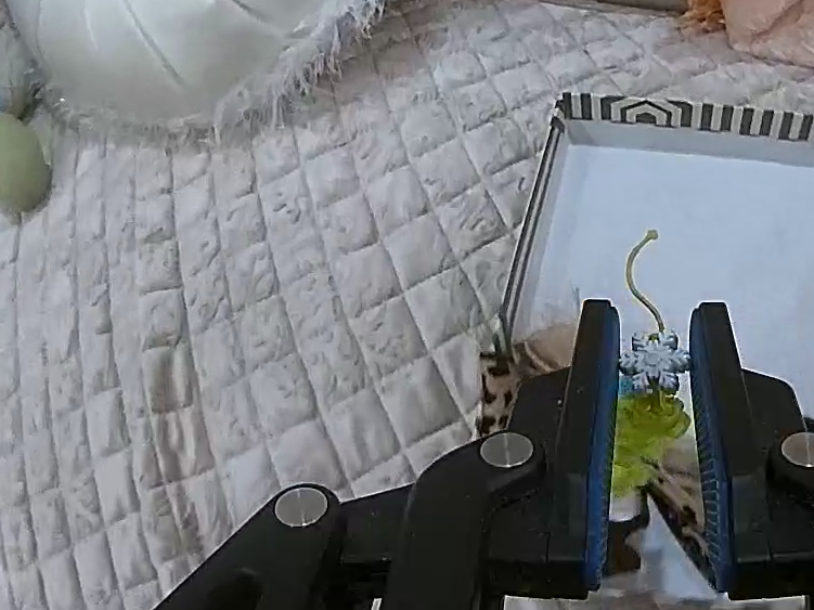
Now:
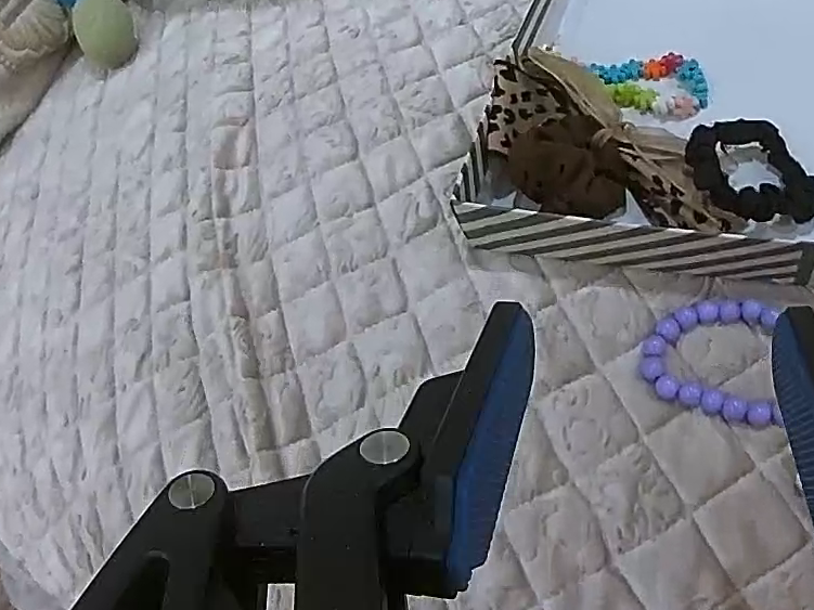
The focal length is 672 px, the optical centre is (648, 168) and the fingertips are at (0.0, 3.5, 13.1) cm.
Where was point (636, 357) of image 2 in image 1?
out of view
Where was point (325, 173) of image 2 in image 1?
[283, 434]
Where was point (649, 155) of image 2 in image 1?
[679, 480]
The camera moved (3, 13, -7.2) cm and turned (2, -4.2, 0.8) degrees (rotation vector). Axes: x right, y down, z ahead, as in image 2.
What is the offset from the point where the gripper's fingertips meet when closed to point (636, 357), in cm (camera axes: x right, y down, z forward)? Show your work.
Same point in image 1: out of view, so can't triangulate
Depth ≈ 26.2 cm
Right of the camera ≈ -0.5 cm
Down from the camera ≈ 7.6 cm
From the fingertips = (right, down, depth) - fingertips = (-0.5, 7.6, 26.2) - (0.0, 3.5, 13.1) = (-0.5, 4.1, 13.1) cm
Between the fingers? no
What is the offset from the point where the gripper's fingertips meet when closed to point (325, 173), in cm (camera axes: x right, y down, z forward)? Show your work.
Same point in image 1: (283, 434)
Lens distortion: too large to triangulate
Depth ≈ 33.4 cm
Right of the camera ≈ -17.5 cm
Down from the camera ≈ 0.3 cm
From the fingertips = (right, down, depth) - fingertips = (-17.5, 0.3, 33.4) - (0.0, 3.5, 13.1) = (-17.5, -3.2, 20.3) cm
Between the fingers? no
